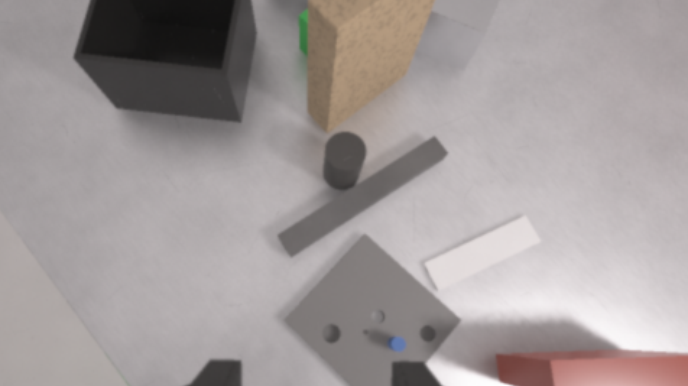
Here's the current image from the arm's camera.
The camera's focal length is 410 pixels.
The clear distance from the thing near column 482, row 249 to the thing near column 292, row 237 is 0.066 meters.
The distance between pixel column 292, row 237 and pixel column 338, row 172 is 0.065 meters.
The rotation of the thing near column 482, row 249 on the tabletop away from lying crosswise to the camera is 26°.
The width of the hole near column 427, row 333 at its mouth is 0.013 meters.
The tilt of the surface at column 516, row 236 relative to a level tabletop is 0°.
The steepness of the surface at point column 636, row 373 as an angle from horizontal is 0°.
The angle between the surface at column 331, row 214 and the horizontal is 0°.
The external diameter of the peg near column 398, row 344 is 0.011 meters.
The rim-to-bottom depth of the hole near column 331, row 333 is 0.007 meters.
